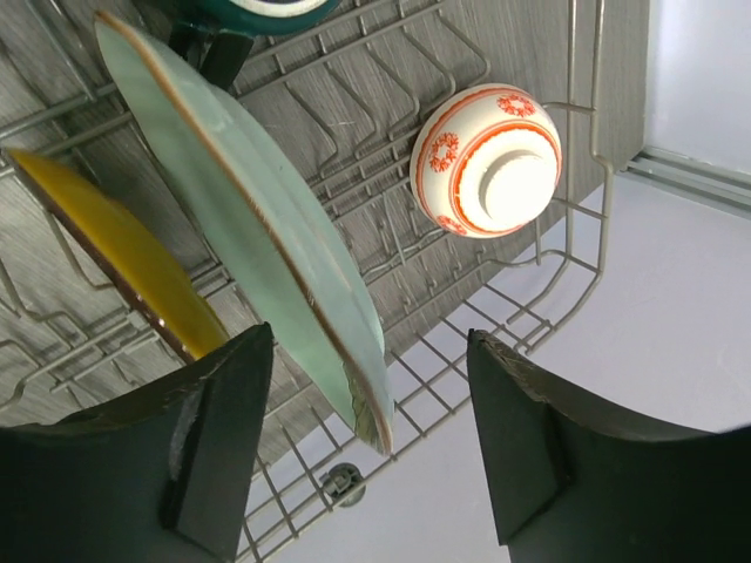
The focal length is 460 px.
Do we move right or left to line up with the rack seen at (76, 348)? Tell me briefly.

I'd say left.

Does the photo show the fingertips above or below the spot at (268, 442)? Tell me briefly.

The fingertips appear above the spot at (268, 442) in the photo.

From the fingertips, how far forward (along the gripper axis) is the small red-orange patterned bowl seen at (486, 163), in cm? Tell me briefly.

Roughly 16.4 centimeters ahead of the tips.

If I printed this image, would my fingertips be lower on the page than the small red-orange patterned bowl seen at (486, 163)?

Yes.

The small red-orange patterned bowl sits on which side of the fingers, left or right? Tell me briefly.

Right, judging by the image.

